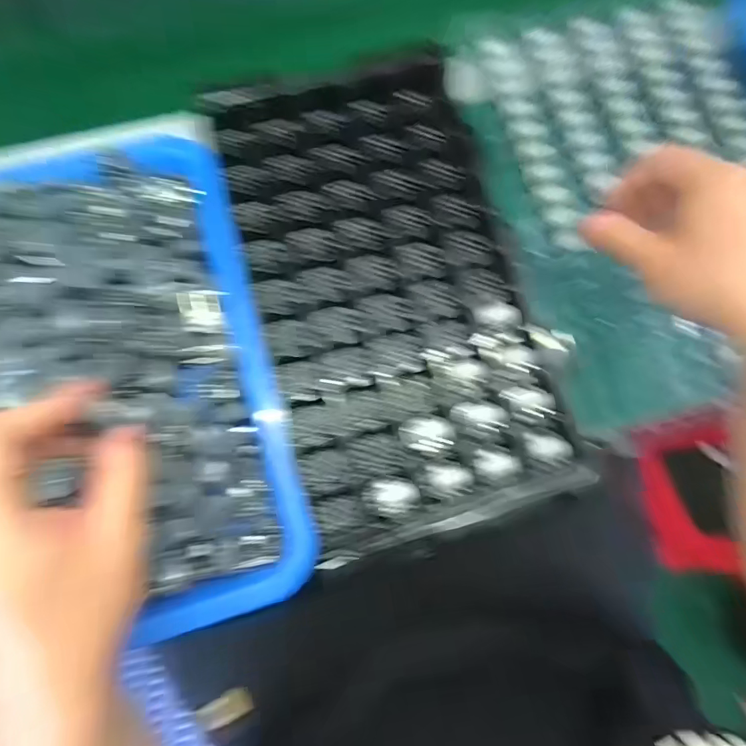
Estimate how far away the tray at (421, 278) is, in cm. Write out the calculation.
Edge pixels: (346, 71), (459, 536)
Physical size ≈ 34.9 cm
Apparent size = √((459 − 346)² + (536 − 71)²) = 479 px
Focal length ≈ 460 px
Depth = focal length × physical size / apparent size = 460 × 34.9 / 479 = 33.5 cm
